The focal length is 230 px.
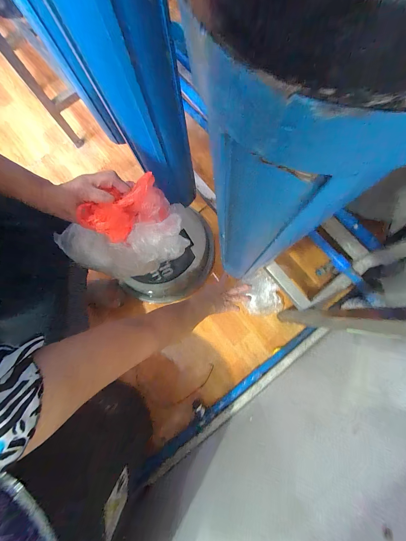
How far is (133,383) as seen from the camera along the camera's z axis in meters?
0.817

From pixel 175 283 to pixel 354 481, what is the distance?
0.577m

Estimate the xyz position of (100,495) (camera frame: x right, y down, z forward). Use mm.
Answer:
(-266, 584, 603)

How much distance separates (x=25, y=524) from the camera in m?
0.279

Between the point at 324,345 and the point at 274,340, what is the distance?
0.611ft

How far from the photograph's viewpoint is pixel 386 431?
12.39 inches

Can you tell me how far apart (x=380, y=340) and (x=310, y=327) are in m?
0.255

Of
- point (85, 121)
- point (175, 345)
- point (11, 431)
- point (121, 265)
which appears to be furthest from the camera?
point (85, 121)

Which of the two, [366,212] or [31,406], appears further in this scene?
[366,212]

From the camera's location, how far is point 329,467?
1.110ft

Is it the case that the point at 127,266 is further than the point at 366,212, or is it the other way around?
the point at 366,212

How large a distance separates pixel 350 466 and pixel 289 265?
63.4 centimetres

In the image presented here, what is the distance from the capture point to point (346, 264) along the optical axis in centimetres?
64.1

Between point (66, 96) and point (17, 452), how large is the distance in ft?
3.401

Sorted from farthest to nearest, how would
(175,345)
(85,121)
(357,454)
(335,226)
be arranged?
1. (85,121)
2. (175,345)
3. (335,226)
4. (357,454)

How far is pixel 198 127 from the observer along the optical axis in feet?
3.227

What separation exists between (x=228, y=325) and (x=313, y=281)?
35.0 centimetres

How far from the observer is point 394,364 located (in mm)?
416

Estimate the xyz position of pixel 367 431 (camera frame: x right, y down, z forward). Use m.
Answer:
(0.237, 0.232, 0.335)

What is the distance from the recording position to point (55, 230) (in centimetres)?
46.3

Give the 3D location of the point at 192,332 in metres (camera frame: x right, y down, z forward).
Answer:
(-0.038, 0.232, 0.861)

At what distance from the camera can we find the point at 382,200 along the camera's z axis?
1.900 feet

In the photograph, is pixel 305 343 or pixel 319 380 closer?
pixel 319 380
